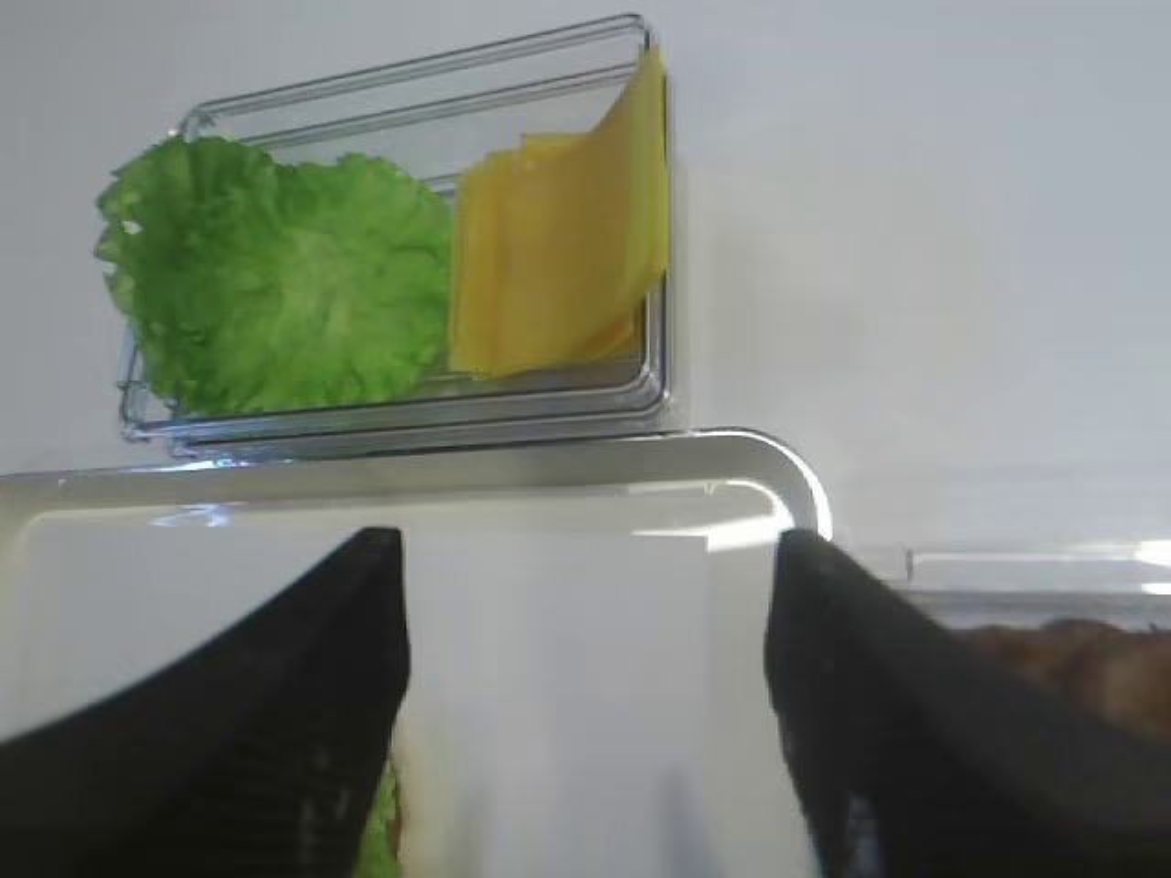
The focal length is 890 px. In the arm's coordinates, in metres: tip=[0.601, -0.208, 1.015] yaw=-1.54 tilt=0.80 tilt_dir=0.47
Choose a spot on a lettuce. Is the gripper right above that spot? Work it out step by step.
Lettuce: at (275, 284)
Where the gripper would land: (816, 664)
Error right in the image ≈ -0.191 m
Error up in the image ≈ 0.144 m
Image right, in the arm's axes = (cos(yaw), sin(yaw)) = (cos(-1.54), sin(-1.54)) = (0.031, -1.000)
Image up, in the arm's axes = (-sin(yaw), cos(yaw)) = (1.000, 0.031)
Move = error right × image right + error up × image up = -0.191 × (0.031, -1.000) + 0.144 × (1.000, 0.031) = (0.138, 0.195) m
New position = tip + move = (0.601, -0.208) + (0.138, 0.195) = (0.739, -0.013) m
Length of the move = √(0.138² + 0.195²) = 0.239 m
Lined up (within 0.02 m)? 0.239 ≥ 0.02, so no
